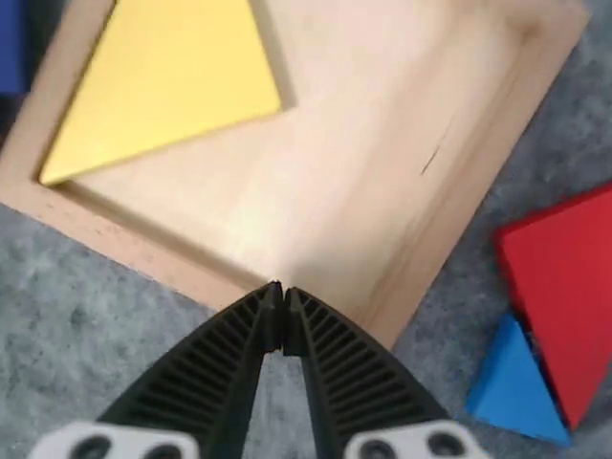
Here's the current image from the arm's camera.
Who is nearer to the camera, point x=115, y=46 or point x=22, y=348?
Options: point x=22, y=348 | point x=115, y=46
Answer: point x=115, y=46
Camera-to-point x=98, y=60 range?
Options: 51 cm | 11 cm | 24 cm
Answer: 11 cm
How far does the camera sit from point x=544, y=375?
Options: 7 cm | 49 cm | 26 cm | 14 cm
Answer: 14 cm
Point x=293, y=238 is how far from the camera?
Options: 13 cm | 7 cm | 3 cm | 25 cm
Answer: 13 cm
